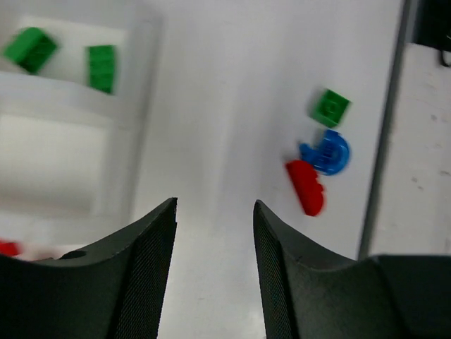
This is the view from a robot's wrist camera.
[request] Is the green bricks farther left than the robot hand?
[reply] yes
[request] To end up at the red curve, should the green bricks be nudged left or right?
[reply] right
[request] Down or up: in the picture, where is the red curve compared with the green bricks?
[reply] down
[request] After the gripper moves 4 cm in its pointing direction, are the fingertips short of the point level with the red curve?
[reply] yes
